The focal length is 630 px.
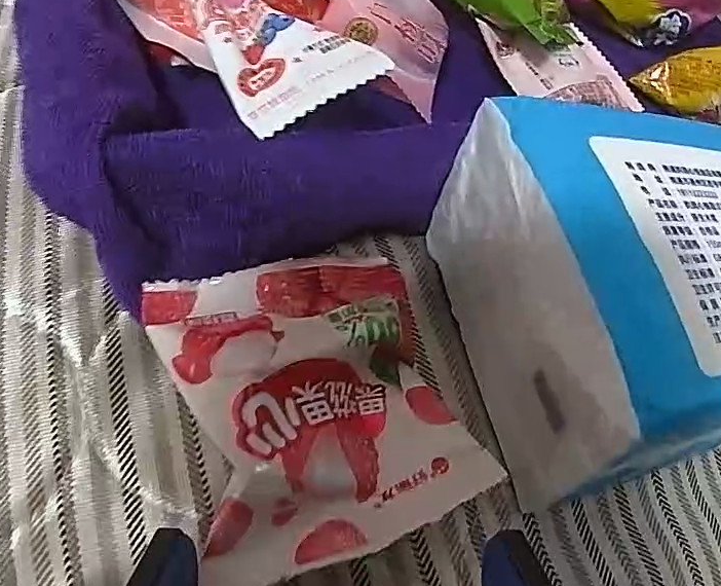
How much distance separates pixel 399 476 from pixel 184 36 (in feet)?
0.46

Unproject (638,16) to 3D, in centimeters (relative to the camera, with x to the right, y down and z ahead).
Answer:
(13.9, -14.3, 27.6)

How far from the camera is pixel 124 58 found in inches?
6.37

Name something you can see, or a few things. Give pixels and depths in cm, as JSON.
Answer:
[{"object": "purple towel", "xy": [83, 78], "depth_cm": 14.2}, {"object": "red-and-white snack pack", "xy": [319, 417], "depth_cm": 12.6}]

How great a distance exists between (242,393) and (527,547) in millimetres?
63

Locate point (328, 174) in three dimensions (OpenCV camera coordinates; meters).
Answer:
(-0.008, -0.028, 0.148)

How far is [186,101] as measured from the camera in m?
0.19

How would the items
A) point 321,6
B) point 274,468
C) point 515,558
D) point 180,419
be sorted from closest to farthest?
point 515,558
point 274,468
point 180,419
point 321,6

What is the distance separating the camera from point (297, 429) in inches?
4.89

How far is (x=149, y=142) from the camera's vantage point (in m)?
0.13

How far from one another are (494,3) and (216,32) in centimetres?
11.1

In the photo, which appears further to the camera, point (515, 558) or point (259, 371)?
point (259, 371)

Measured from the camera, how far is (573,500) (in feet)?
0.51

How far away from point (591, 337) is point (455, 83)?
0.14m

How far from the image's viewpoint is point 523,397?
0.14m

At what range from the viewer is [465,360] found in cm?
17.1

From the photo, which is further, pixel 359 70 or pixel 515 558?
pixel 359 70

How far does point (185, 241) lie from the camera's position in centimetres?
14.1
